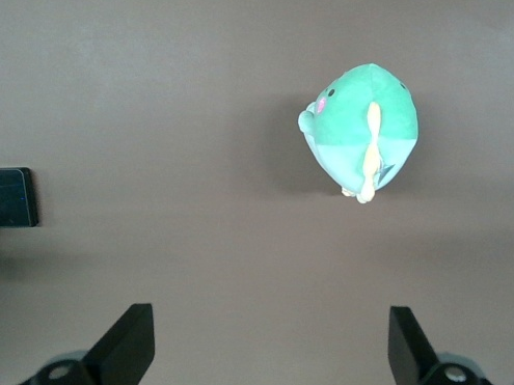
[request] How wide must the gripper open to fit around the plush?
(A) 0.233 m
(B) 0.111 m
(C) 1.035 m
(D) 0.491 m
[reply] B
